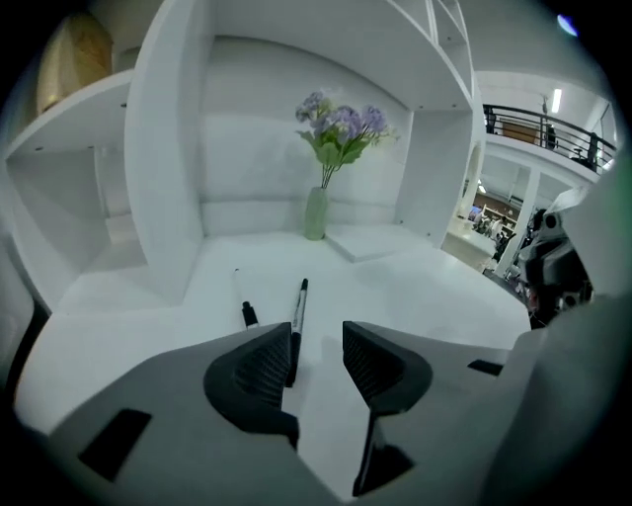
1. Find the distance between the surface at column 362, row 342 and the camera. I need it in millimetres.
approx. 68 millimetres
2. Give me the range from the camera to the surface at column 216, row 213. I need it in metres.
approx. 0.316 metres
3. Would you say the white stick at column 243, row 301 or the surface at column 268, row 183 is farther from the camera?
the surface at column 268, row 183
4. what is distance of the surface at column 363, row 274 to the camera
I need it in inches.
approx. 10.6 inches
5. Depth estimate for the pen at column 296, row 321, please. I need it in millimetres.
approx. 166 millimetres
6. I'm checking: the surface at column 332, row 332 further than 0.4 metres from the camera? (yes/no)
no
